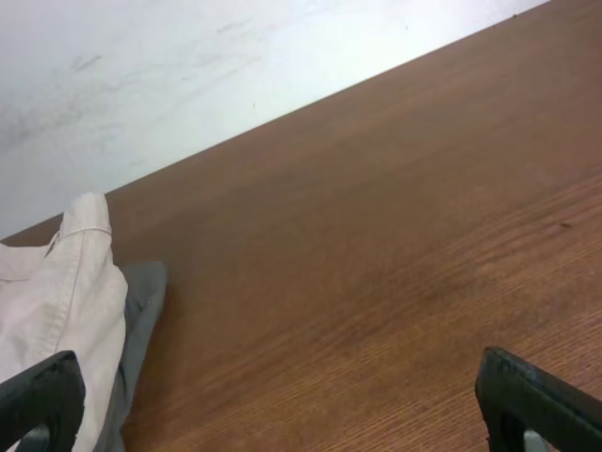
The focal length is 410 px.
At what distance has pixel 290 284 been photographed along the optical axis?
0.342 meters

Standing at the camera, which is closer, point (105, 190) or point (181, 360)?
point (181, 360)

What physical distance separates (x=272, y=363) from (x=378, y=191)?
0.203 meters

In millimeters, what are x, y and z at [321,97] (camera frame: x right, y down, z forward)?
(31, -199, 634)

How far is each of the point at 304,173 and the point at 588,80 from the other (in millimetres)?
332

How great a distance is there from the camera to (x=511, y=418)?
0.085 m

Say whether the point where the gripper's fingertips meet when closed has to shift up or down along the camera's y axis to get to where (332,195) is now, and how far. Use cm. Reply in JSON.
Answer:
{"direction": "up", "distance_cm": 6.6}

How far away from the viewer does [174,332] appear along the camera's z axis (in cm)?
33.5

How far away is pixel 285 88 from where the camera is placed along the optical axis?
606mm

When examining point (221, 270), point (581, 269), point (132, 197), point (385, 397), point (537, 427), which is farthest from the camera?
point (132, 197)

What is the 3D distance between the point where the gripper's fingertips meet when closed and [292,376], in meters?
0.192

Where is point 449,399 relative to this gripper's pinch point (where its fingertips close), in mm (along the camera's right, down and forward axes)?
(90, 66, 140)

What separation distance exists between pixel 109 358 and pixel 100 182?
38.8 centimetres

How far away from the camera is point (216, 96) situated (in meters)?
0.577

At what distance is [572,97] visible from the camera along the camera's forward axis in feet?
1.457

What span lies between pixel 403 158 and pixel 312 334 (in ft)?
0.764

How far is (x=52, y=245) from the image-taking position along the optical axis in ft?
1.023

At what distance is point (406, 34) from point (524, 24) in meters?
0.184

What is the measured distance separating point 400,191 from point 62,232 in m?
0.301

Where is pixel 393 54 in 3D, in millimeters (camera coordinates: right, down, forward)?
(143, -267, 639)

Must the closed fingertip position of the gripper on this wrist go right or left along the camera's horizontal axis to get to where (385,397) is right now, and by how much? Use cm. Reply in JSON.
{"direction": "right", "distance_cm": 5.6}

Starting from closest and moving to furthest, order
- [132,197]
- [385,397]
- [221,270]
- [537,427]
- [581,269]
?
[537,427] → [385,397] → [581,269] → [221,270] → [132,197]

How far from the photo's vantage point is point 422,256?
32.7 cm

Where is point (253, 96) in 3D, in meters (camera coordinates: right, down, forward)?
(-0.070, -0.191, 0.596)

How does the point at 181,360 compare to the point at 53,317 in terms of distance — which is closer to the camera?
the point at 53,317

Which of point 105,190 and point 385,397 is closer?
point 385,397

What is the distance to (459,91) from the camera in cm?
52.6
